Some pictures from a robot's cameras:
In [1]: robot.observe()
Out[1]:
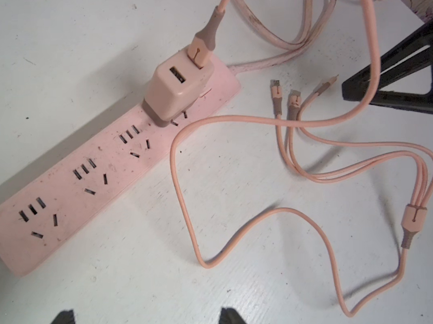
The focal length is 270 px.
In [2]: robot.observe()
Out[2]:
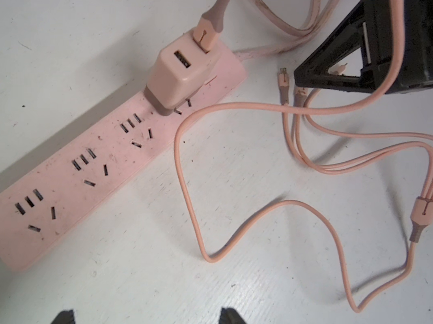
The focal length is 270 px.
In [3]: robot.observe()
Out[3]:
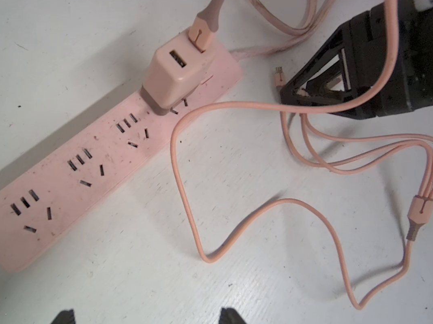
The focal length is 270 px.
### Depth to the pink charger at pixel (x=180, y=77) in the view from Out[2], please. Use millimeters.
roughly 166 mm

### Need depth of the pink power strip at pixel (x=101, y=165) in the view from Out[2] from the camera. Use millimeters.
roughly 172 mm

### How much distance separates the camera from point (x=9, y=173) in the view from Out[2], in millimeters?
roughly 165 mm

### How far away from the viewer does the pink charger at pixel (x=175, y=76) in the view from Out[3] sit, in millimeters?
roughly 165 mm

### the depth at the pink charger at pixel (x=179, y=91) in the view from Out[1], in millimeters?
roughly 176 mm

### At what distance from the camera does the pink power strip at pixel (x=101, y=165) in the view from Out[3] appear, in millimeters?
roughly 171 mm

